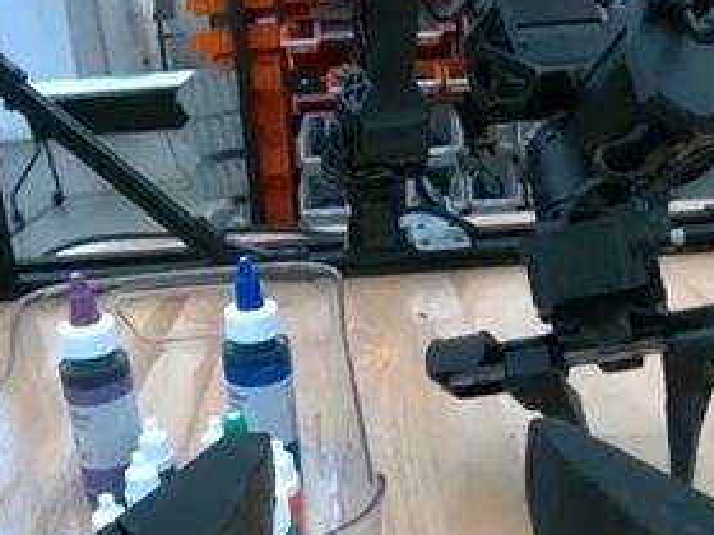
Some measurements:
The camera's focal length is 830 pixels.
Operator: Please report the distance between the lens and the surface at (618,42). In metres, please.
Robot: about 0.389 metres
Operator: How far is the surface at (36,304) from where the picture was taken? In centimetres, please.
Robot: about 72.4 centimetres
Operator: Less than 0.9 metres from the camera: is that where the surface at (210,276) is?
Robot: yep
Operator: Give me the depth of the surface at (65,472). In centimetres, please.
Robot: about 46.5 centimetres
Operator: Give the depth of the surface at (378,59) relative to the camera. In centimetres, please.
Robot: about 66.4 centimetres
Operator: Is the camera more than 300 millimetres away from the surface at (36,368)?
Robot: yep
